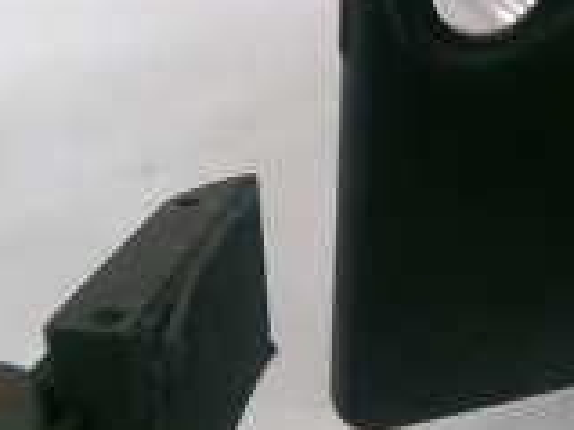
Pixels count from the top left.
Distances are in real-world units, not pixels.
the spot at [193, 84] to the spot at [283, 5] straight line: 5.5 centimeters
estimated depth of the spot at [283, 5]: 29.7 centimeters
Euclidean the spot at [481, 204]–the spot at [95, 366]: 8.0 centimeters
